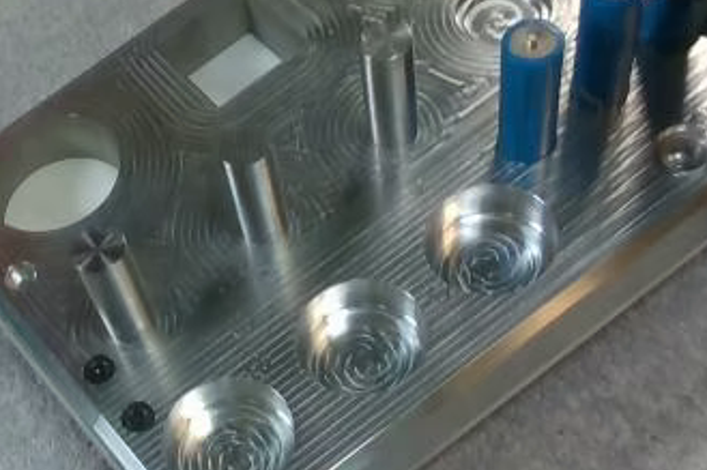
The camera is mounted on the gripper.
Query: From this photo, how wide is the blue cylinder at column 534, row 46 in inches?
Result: Roughly 0.7 inches.
